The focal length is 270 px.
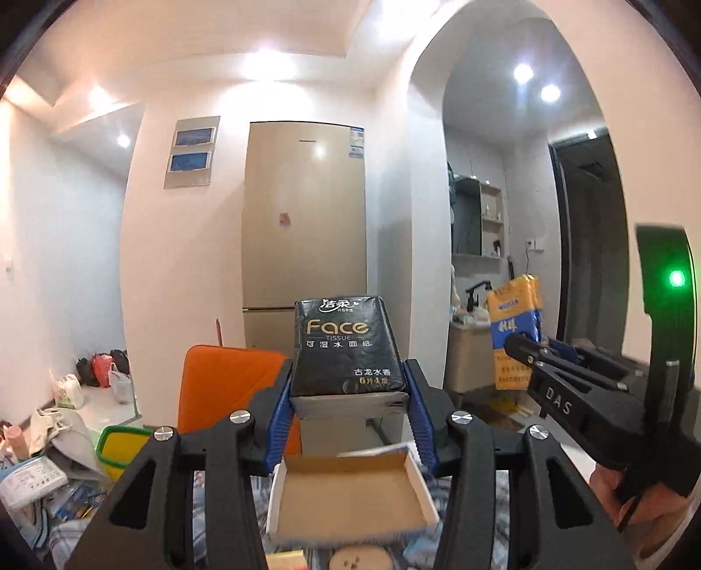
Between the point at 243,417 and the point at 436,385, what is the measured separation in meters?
1.501

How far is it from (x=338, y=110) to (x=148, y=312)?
1834 millimetres

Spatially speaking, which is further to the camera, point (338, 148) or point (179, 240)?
point (179, 240)

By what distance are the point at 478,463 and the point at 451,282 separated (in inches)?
56.35

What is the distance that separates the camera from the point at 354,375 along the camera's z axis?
10.1 centimetres

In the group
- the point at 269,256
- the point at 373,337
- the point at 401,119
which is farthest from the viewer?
the point at 401,119

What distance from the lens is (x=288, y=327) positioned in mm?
1075

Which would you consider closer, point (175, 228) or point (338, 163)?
point (338, 163)

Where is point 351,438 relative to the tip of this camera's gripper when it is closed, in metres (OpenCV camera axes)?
(0.002, 0.676, 1.088)

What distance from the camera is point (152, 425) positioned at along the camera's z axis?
4.540 feet

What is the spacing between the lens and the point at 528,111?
4.387 ft

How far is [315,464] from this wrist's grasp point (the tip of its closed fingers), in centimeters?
41.2

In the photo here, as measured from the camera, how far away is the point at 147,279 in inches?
51.87

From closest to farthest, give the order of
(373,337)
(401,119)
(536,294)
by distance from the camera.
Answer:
(373,337)
(536,294)
(401,119)

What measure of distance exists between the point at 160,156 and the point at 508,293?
195.2 cm

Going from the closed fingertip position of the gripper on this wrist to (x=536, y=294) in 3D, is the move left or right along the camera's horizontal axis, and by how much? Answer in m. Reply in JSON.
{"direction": "right", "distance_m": 0.142}

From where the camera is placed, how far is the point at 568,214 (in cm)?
146.5

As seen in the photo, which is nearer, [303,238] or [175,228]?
[303,238]

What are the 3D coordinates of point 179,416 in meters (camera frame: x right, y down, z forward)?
(-0.502, 0.354, 0.616)

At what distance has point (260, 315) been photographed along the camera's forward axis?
1.039 meters

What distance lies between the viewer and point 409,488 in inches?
14.95

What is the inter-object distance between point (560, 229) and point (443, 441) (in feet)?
7.042

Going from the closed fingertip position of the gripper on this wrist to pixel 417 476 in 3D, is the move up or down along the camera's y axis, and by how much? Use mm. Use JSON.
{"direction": "down", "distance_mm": 272}

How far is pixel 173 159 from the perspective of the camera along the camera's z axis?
1.280 m

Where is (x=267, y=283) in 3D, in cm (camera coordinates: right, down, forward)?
(-33.3, -5.1, 103.7)

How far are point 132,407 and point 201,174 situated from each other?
1.923 meters

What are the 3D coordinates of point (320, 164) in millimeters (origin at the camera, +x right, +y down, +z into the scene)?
(-132, -562, 1052)
